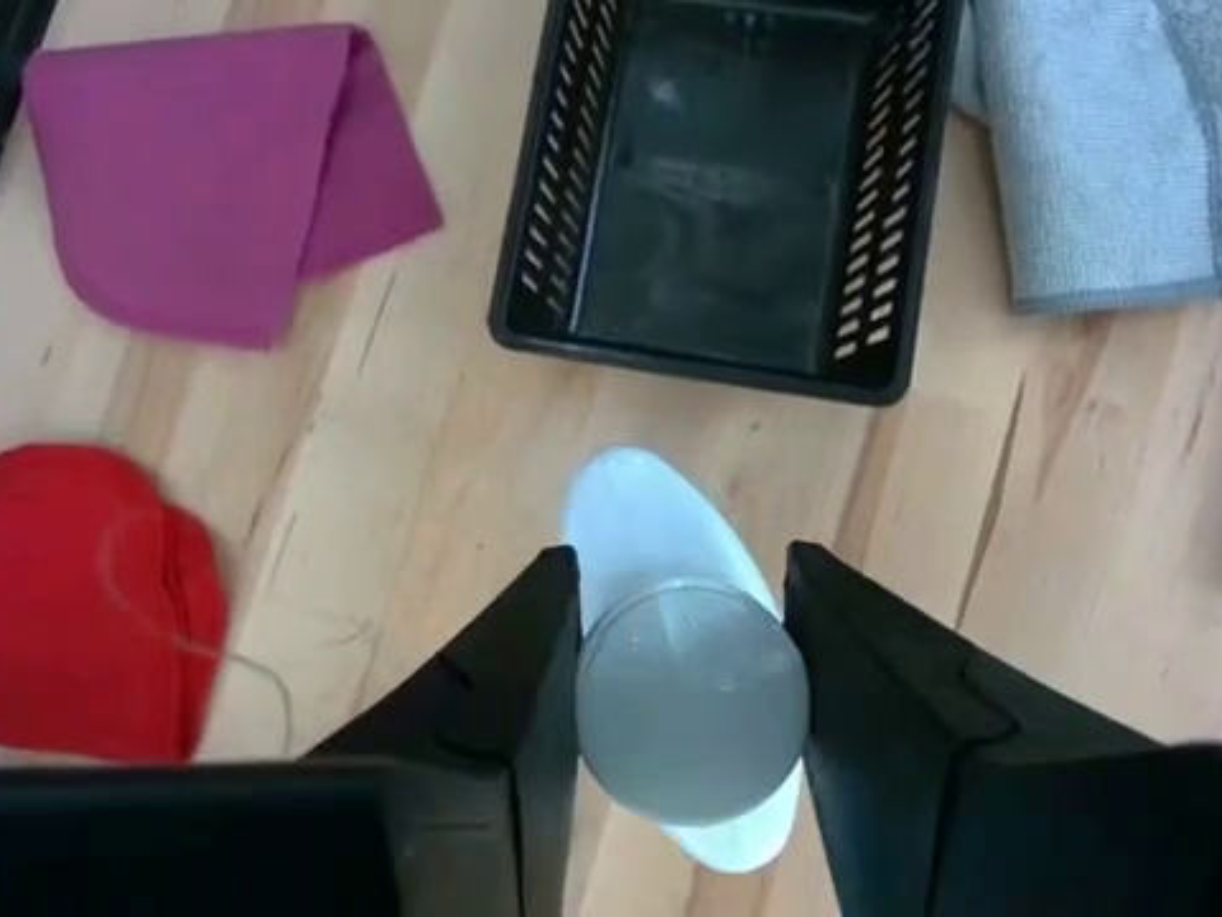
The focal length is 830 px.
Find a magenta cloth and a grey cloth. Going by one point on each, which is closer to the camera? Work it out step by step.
Magenta cloth: pixel (230, 161), depth ≈ 27.8 cm
Grey cloth: pixel (1154, 100), depth ≈ 25.0 cm
Depths: 25.0 < 27.8
Closer to the camera: grey cloth
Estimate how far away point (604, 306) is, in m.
0.278
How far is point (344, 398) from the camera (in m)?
0.281
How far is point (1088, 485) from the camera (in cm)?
26.5
